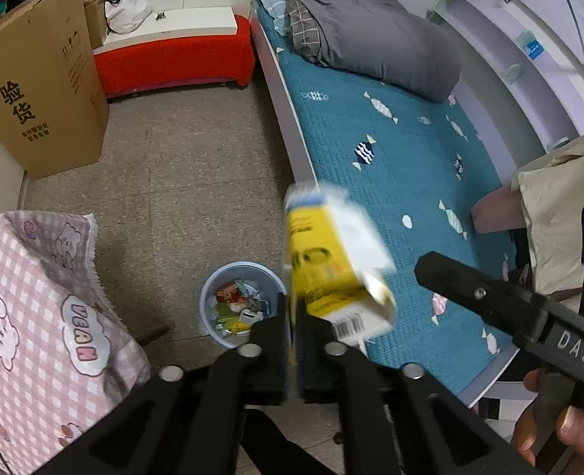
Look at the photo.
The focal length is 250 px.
nearer to lens (pixel x=277, y=146 / pixel x=350, y=332): pixel x=350, y=332
more remote of pixel x=344, y=61 and pixel x=276, y=160: pixel x=276, y=160
lens-to-pixel x=358, y=45 distance: 69.7 centimetres
